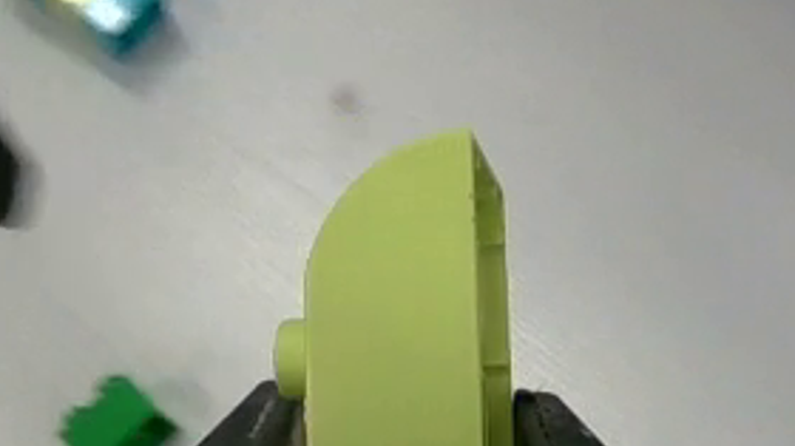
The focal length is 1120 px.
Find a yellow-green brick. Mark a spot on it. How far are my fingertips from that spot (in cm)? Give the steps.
Where the fingertips would meet: at (405, 411), depth ≈ 14.9 cm
Yellow-green brick: at (410, 342), depth ≈ 12.5 cm
Forward = object depth - fingertip depth = 12.5 - 14.9 = -2.4 cm
Right of the fingertips ≈ 0.1 cm
Down from the fingertips ≈ -1.1 cm
Straight-line distance = sqrt(forward^2 + right^2 + down^2) = sqrt((-2.4)^2 + 0.1^2 + (-1.1)^2) = 2.6 cm
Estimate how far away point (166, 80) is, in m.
0.47
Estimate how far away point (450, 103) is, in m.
0.45
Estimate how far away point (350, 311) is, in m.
0.13
